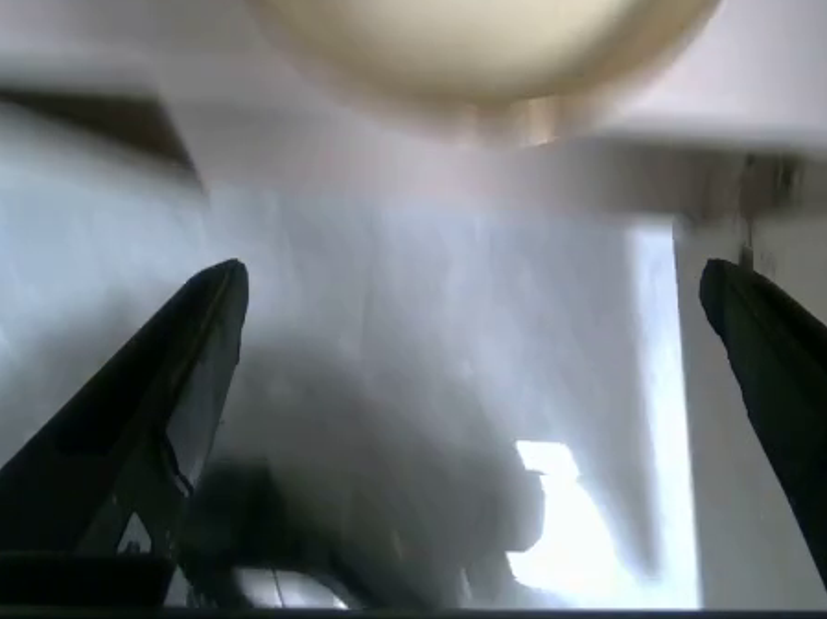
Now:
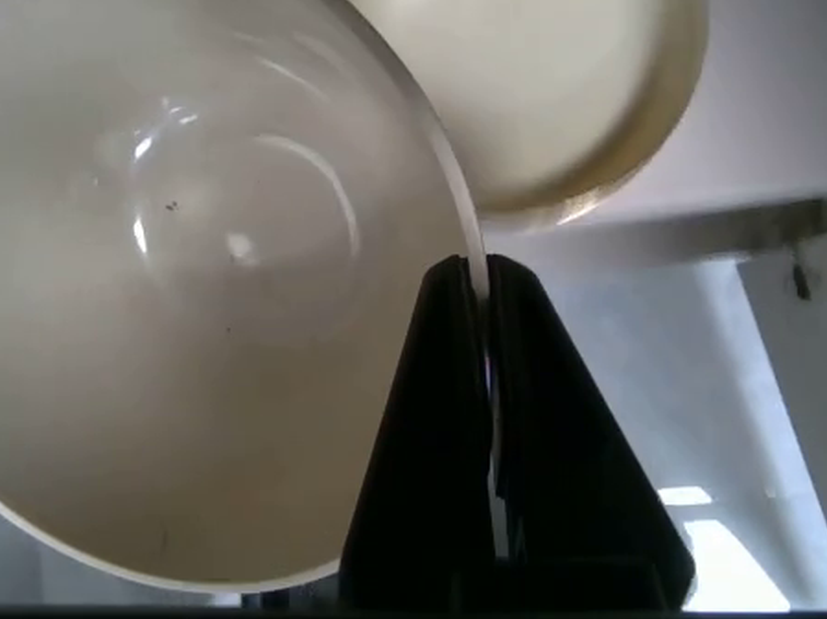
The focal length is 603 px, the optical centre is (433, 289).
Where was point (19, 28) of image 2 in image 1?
out of view
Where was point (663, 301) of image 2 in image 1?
[588, 261]
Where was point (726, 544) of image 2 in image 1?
[582, 509]
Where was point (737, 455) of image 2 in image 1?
[621, 428]
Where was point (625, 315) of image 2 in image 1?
[547, 267]
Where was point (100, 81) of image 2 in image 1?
out of view
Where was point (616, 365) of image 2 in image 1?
[525, 316]
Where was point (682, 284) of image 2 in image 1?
[611, 248]
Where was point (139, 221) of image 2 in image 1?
out of view
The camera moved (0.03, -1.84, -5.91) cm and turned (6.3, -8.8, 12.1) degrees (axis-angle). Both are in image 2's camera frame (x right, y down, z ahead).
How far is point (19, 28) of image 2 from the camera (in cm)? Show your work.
Same point in image 1: out of view, so can't triangulate
Depth: about 13.6 cm
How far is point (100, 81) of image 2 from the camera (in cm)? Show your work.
Same point in image 1: out of view, so can't triangulate
Depth: about 15.5 cm
